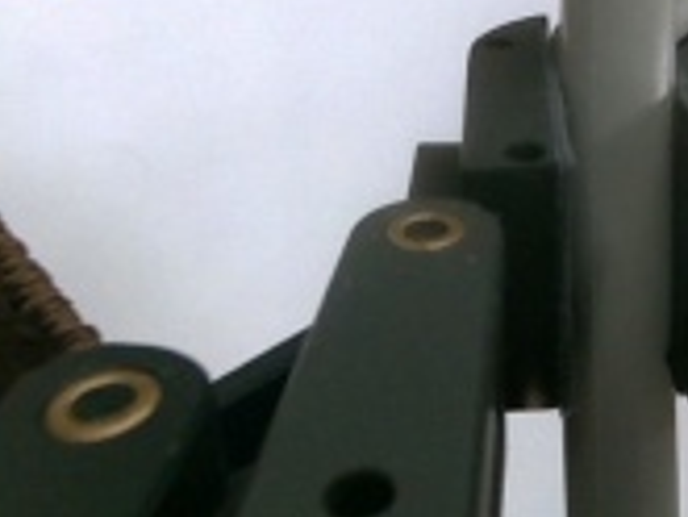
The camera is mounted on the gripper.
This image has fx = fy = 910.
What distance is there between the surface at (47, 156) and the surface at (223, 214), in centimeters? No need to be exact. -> Roughly 7 cm
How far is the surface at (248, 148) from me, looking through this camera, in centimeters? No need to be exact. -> Roughly 43 cm
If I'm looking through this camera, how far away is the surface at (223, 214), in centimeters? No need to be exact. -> Roughly 40 cm
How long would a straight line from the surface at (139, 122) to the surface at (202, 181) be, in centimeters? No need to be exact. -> Roughly 4 cm
